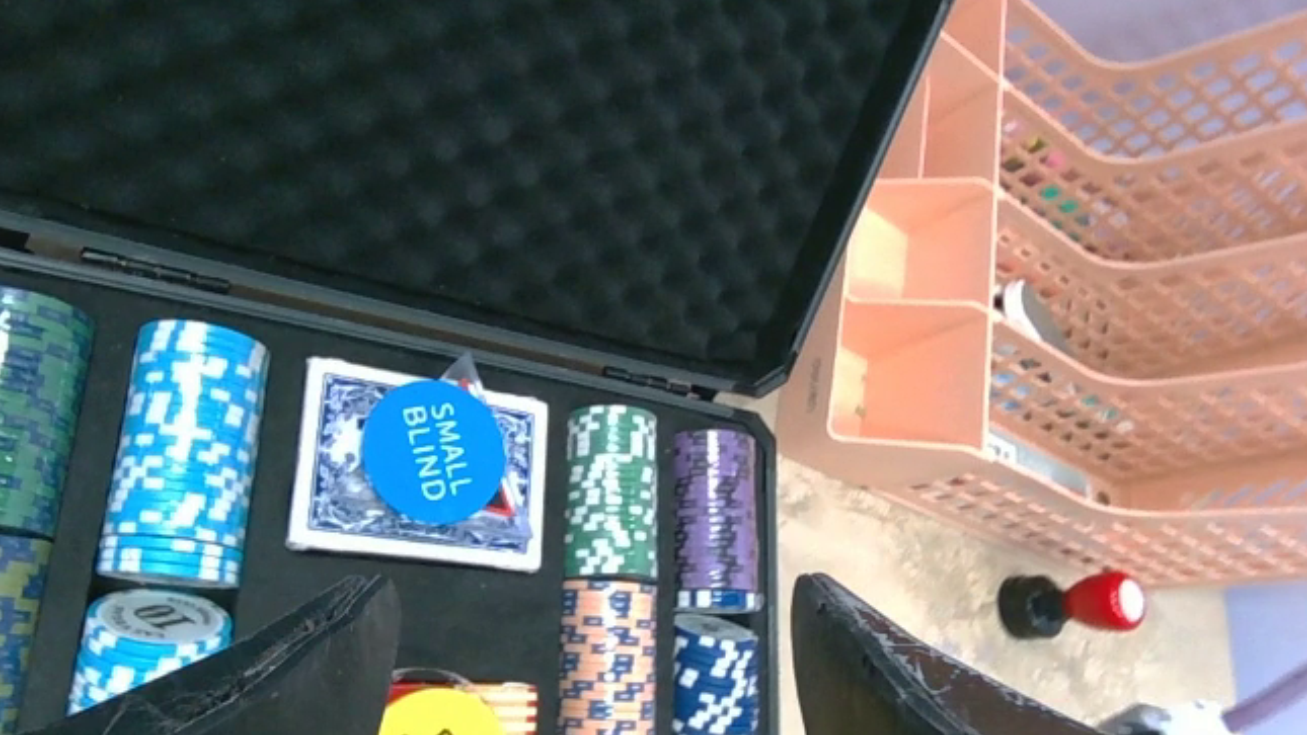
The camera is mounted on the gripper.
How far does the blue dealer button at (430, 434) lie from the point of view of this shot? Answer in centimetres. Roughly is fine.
The blue dealer button at (430, 434) sits about 29 cm away.

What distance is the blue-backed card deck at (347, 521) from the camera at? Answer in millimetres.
Maybe 288 mm.

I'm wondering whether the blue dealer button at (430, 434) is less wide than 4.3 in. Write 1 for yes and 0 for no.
1

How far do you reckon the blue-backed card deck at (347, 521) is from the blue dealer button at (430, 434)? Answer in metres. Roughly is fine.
Roughly 0.04 m in a straight line.

